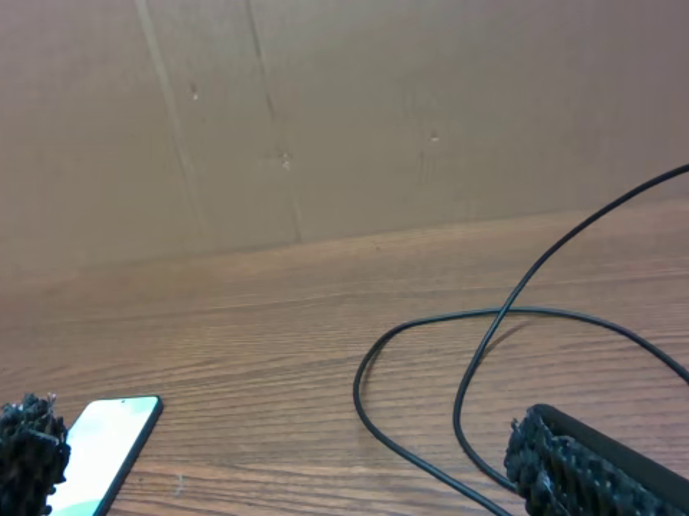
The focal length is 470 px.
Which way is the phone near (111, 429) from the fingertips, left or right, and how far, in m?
Something like 0.154 m left.
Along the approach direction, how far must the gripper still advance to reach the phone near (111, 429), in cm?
Approximately 21.4 cm.
